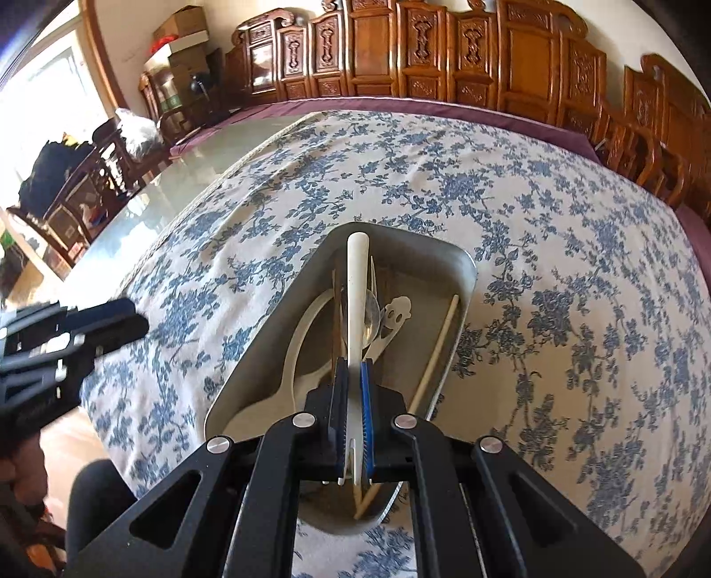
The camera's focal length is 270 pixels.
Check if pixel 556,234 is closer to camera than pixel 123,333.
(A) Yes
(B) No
(B)
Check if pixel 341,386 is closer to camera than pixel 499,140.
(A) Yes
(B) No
(A)
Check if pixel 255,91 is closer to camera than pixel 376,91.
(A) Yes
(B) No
(B)
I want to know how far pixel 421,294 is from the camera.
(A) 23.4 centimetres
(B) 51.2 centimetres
(A)
